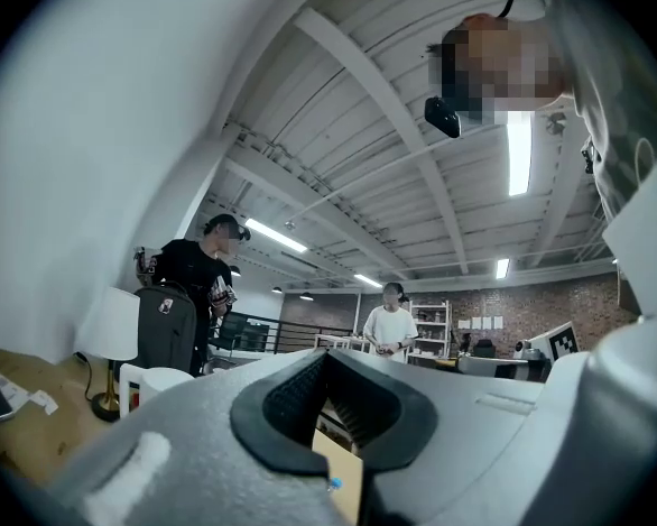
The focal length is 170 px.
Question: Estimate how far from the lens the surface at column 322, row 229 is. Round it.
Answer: 3.6 meters

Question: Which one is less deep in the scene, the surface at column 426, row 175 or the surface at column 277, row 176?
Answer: the surface at column 426, row 175

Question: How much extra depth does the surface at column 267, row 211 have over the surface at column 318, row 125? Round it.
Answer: 1.7 meters

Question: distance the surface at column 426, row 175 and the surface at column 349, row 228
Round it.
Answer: 1.6 meters

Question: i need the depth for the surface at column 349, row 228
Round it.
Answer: 2.9 meters

